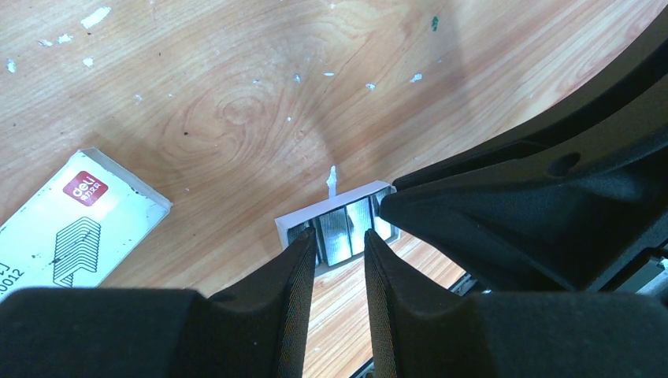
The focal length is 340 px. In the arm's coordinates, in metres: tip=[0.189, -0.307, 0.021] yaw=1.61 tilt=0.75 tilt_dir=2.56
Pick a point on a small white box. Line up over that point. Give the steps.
Small white box: at (84, 220)
Going straight down, the gripper lands at: (333, 231)
Error right in the image ~ -0.088 m
Error up in the image ~ 0.022 m
Image right, in the arm's axes = (cos(yaw), sin(yaw)) = (cos(1.61), sin(1.61)) = (-0.039, 0.999)
Image up, in the arm's axes = (-sin(yaw), cos(yaw)) = (-0.999, -0.039)
Move = error right * image right + error up * image up = -0.088 * (-0.039, 0.999) + 0.022 * (-0.999, -0.039) = (-0.019, -0.089) m
Goal = tip + move = (0.189, -0.307) + (-0.019, -0.089) = (0.170, -0.396) m
Length of the move = sqrt((-0.019)**2 + (-0.089)**2) = 0.091 m
Lined up already (within 0.02 m)? 0.091 >= 0.02, so no
